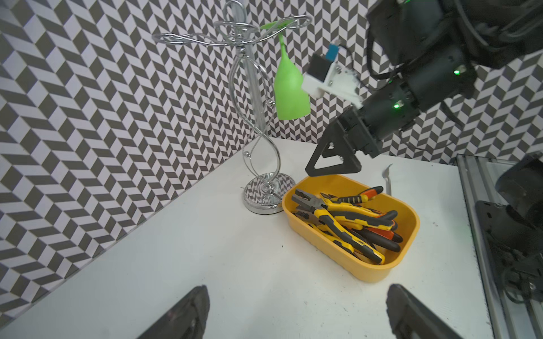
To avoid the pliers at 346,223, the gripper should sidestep left.
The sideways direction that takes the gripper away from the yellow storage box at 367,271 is left.
